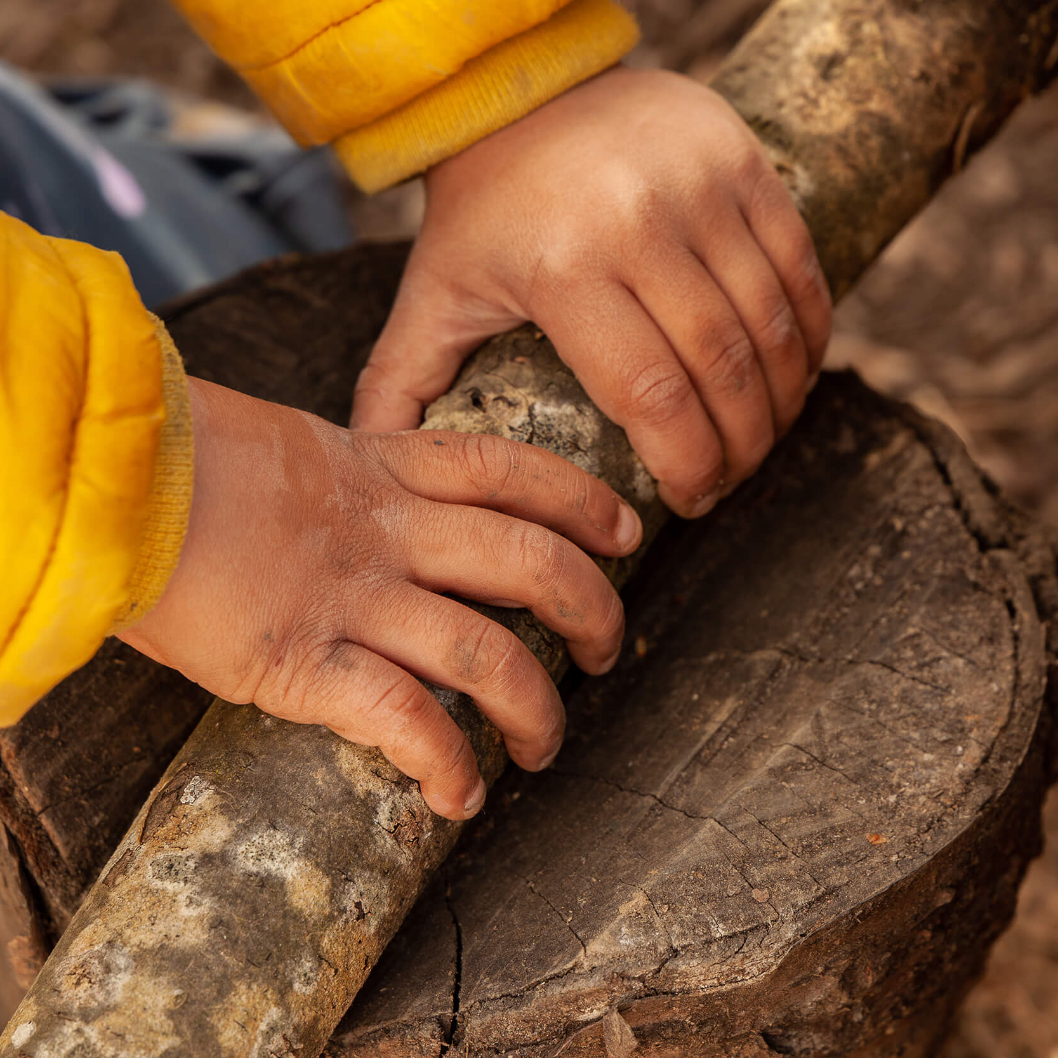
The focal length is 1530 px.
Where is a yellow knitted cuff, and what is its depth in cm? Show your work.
Position in the image: (164, 495)
Opposite edges: (135, 622), (164, 327)
Apparent size = sqrt((164 - 135)**2 + (622 - 327)**2) = 296 px
True size ~ 6.8 cm
Distance = focal length * true size / apparent size = 1530 * 6.8 / 296 = 35.1 cm
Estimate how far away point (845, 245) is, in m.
0.474
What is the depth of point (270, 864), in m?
0.359
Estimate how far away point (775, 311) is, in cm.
44.0
